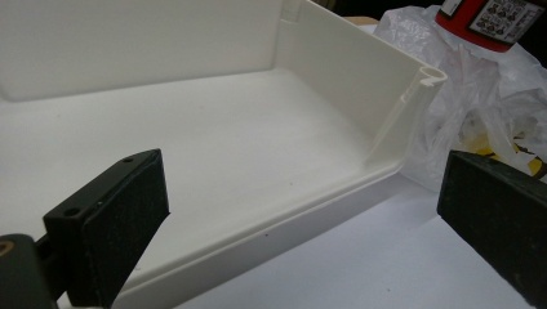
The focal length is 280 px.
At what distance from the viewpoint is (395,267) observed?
0.560ft

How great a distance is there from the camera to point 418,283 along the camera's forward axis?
0.542 feet

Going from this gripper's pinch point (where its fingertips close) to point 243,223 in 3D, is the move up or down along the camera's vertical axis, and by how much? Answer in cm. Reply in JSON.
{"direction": "down", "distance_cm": 3.5}

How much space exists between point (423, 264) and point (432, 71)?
0.134m

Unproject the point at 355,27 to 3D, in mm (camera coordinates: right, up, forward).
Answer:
(72, 112, 246)

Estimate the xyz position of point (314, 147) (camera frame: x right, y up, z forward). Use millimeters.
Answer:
(35, 6, 240)

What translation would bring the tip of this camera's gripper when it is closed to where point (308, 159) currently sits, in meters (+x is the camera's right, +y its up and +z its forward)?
(0.019, 0.004, 0.114)

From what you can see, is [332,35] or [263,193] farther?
[332,35]

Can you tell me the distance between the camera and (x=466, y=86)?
8.56 inches

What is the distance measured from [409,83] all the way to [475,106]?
54 mm

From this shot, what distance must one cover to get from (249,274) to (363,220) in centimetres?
8.7

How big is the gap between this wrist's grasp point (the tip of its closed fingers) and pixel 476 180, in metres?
0.059

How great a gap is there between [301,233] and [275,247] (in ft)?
0.066

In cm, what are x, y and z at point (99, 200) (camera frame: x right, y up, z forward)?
(-4.0, -1.0, 6.3)

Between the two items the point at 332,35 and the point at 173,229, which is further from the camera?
the point at 332,35

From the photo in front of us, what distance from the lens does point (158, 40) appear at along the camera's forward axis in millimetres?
254

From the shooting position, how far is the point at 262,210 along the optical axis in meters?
0.183

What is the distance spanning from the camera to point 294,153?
0.751 ft

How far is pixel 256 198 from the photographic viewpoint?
189 millimetres

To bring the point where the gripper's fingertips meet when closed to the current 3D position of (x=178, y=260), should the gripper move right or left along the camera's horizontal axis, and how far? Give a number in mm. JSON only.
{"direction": "left", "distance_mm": 52}

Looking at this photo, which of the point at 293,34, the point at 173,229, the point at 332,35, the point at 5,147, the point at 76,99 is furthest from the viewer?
the point at 293,34

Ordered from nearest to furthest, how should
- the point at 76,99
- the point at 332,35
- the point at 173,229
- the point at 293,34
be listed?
the point at 173,229 → the point at 76,99 → the point at 332,35 → the point at 293,34

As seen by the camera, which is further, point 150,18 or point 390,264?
point 150,18

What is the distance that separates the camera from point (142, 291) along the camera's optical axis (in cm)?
14.0

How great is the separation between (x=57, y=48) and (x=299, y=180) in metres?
0.217

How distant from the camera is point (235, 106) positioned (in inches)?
10.40

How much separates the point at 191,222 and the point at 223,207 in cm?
2.2
